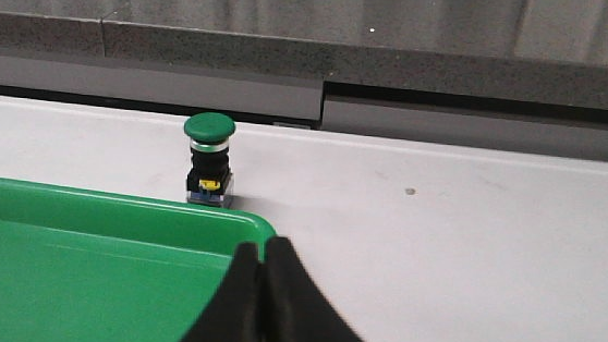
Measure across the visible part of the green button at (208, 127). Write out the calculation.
Actual size ≈ 3.7 cm
Endpoints: (184, 127), (234, 127)
Apparent size = 234 - 184 = 50 px
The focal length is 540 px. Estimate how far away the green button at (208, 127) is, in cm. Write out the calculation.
Distance = focal length * actual size / apparent size = 540 * 3.7 / 50 = 40.0 cm
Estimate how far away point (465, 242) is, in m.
0.405
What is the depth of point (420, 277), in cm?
37.0
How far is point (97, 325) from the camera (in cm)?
32.2
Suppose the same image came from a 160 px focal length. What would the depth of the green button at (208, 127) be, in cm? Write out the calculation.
Distance = focal length * actual size / apparent size = 160 * 3.7 / 50 = 11.8 cm
